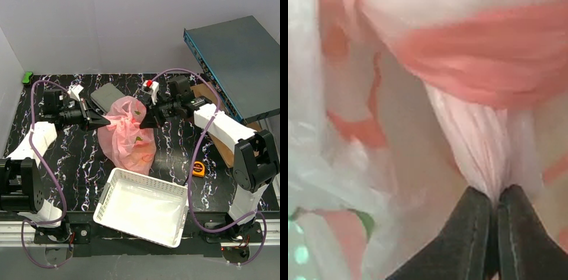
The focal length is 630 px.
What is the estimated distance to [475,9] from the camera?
0.395ft

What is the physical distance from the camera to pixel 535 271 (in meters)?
0.092

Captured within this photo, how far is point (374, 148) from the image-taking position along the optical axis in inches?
5.51

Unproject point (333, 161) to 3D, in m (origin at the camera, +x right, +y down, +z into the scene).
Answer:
(-0.020, 0.005, 0.140)

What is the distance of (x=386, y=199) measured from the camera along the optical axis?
14.2 centimetres

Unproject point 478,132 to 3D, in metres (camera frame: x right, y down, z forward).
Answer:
(0.011, -0.002, 0.128)

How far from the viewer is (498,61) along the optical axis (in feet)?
0.408

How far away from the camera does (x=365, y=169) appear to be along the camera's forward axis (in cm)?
14.0

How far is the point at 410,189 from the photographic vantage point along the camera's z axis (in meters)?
0.144

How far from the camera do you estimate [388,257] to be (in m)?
0.148

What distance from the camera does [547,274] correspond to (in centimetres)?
9.0

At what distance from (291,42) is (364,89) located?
1.8 cm

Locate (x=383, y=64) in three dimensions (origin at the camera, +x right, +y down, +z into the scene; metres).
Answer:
(-0.009, -0.017, 0.139)
